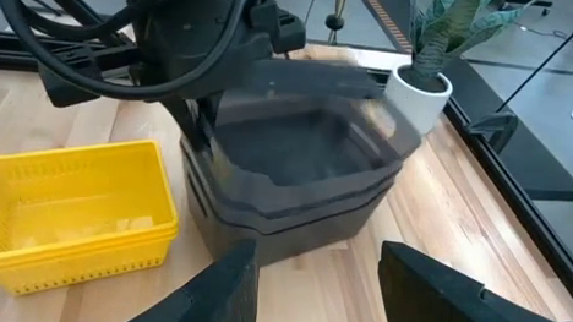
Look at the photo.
Input: Who's farther from the camera here, the spot at pixel [369, 234] or the spot at pixel [399, 273]?
Output: spot at pixel [369, 234]
Input: Who is nearer to the camera, the spot at pixel [506, 138] or the spot at pixel [529, 67]?
Output: spot at pixel [506, 138]
Input: Guess how far the spot at pixel [33, 200] is from the lens. (in cm) Number only.
Output: 38.0
